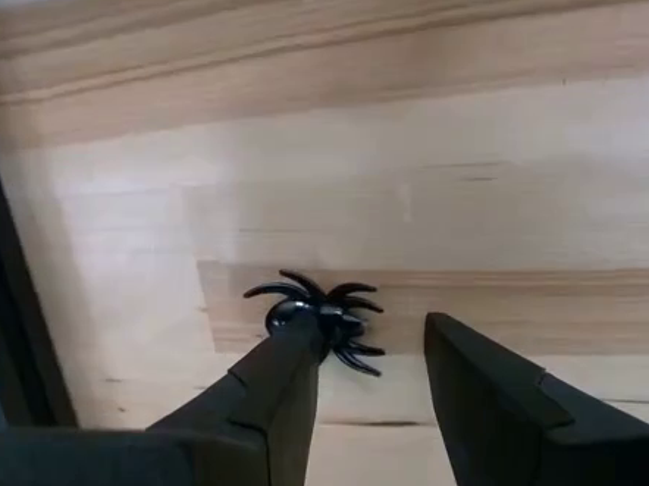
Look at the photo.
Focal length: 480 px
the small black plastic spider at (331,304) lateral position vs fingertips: Left: 1.1 cm
